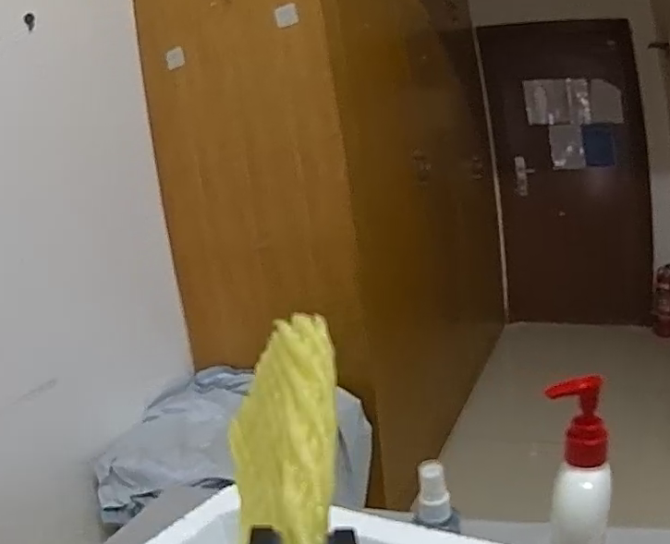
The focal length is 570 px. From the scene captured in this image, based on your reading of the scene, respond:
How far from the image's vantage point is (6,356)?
1.10m

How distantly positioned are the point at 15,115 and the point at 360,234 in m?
0.91

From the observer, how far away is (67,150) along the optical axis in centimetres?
131.2

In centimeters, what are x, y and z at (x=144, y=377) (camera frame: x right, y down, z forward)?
(-53.5, 28.4, 150.9)

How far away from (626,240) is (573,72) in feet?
3.77

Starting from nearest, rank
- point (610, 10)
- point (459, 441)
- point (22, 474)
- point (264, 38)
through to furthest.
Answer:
1. point (22, 474)
2. point (264, 38)
3. point (459, 441)
4. point (610, 10)

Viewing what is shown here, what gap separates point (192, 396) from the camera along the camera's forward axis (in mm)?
1570

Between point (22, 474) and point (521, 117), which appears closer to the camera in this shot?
point (22, 474)

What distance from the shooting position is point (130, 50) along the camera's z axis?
1.53 metres

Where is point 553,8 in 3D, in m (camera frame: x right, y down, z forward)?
(1.436, -1.828, 3.305)

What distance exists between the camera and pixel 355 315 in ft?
4.81

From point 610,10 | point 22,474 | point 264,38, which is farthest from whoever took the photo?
point 610,10

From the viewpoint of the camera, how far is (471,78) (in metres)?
3.30

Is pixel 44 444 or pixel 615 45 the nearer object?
pixel 44 444

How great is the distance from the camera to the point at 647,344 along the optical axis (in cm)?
308.7

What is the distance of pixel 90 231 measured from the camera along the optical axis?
1368mm

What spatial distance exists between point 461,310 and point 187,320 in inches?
51.41

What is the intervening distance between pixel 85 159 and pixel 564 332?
3.10 metres

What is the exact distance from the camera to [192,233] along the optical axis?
5.307ft

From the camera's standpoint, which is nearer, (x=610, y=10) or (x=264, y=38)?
(x=264, y=38)

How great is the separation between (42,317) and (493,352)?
2657mm

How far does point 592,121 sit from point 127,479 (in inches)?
134.17

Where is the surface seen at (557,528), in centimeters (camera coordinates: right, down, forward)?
(13.8, 14.7, 29.6)
